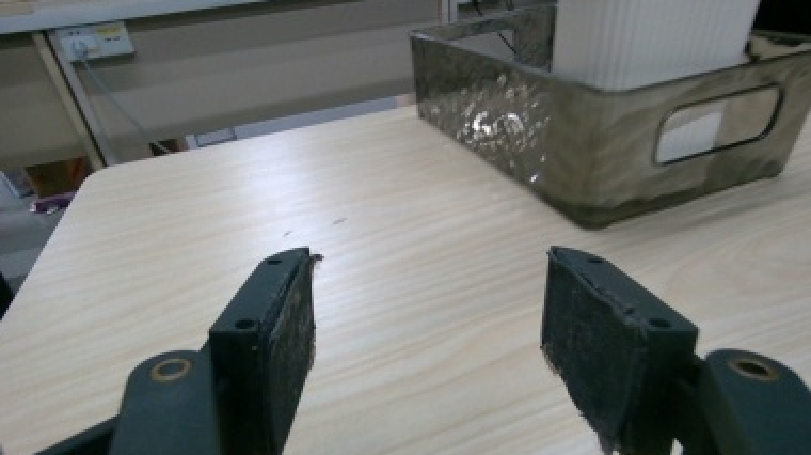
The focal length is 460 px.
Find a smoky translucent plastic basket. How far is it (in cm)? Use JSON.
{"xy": [624, 152], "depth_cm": 24.4}
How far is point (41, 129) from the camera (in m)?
1.322
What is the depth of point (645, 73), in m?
0.240
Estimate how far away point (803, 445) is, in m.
0.051
